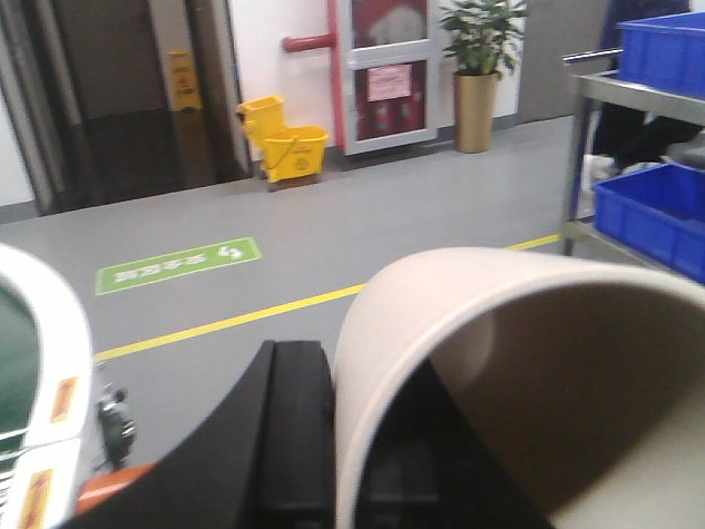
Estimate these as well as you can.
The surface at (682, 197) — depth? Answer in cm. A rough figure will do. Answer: I'd say 187cm.
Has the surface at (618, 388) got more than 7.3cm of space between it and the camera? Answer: yes
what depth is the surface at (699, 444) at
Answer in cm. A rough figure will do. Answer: 11cm, roughly.
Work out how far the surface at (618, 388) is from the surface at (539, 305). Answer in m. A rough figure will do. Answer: ~0.03m
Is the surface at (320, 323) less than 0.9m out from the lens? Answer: no
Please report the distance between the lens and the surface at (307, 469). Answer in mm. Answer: About 81mm.
